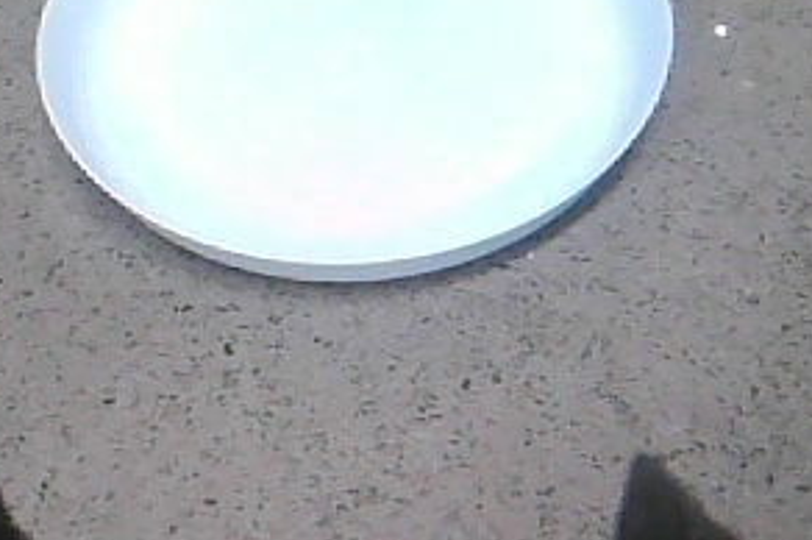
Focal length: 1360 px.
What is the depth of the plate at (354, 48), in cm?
39.3
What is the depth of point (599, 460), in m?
0.33
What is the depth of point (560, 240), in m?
0.37
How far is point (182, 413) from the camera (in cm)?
34.3
